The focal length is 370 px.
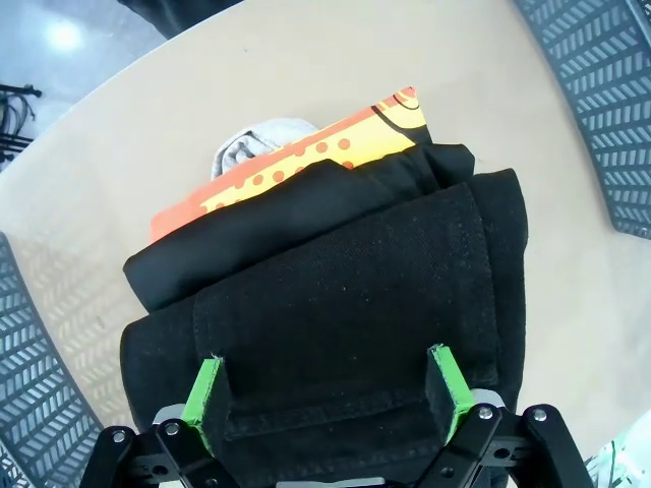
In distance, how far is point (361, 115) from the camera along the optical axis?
0.20 meters

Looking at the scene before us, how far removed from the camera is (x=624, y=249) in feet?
0.92

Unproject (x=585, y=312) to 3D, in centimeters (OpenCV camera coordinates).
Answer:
(25.1, 6.5, 28.8)

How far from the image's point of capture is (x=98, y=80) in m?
1.08

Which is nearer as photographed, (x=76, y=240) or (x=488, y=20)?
(x=488, y=20)

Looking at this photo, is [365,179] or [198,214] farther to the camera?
[198,214]

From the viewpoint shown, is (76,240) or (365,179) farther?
(76,240)

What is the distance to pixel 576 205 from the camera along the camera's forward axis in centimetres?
27.6

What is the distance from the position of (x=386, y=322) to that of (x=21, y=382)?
316mm

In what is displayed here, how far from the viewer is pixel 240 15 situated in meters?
0.26

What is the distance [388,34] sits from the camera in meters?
0.26

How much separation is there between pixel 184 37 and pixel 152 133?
0.09 metres

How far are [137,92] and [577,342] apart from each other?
46.3 centimetres

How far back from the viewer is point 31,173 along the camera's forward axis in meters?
0.27

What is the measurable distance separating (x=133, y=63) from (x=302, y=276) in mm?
259

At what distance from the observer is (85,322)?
0.29 meters

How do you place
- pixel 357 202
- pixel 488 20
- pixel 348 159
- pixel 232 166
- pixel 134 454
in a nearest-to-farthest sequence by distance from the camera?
1. pixel 134 454
2. pixel 357 202
3. pixel 348 159
4. pixel 232 166
5. pixel 488 20

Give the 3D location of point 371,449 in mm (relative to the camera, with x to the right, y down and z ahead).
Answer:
(22, 96, 153)

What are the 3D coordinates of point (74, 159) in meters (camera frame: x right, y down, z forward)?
(-0.224, -0.078, 0.271)

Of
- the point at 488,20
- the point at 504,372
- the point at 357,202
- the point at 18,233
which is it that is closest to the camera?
the point at 504,372

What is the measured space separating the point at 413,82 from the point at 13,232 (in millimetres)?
403

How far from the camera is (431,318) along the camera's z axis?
5.15 inches

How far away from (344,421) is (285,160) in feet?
0.45
